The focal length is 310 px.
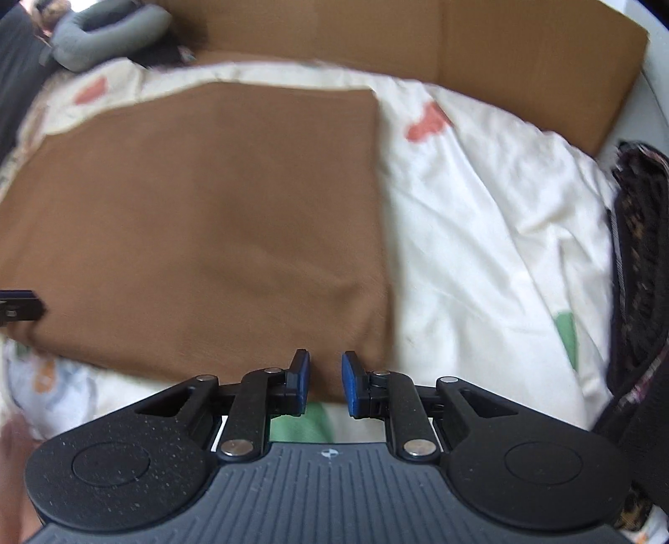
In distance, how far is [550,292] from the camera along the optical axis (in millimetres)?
180

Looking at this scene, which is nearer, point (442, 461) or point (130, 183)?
point (442, 461)

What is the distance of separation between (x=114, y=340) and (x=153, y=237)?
85mm

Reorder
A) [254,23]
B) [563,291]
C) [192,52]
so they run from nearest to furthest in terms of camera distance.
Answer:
[563,291] < [254,23] < [192,52]

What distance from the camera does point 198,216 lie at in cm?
22.0

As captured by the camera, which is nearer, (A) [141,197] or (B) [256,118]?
(A) [141,197]

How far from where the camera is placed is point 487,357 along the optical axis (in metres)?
0.17

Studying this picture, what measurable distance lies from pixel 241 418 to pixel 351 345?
4.04 inches

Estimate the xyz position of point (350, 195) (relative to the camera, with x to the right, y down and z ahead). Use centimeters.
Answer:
(1.3, -6.2, 22.1)

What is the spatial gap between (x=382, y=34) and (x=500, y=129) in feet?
0.70

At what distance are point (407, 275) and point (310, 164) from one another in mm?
119

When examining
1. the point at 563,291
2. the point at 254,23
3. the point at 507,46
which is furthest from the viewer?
the point at 254,23

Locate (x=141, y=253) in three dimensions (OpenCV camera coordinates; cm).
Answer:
(-14.6, -2.1, 20.7)

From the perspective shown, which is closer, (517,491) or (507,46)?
(517,491)

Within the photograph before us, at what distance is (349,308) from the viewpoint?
17.4cm

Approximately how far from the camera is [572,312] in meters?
0.17

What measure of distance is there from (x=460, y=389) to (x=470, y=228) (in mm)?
168

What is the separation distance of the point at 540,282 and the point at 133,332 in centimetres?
28.4

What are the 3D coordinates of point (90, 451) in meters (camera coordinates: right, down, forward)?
(-0.049, 0.035, 0.042)

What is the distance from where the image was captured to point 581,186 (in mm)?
221

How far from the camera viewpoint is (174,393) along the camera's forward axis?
7.4 centimetres

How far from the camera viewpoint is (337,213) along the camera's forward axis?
21.2cm

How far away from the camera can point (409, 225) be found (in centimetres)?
22.5
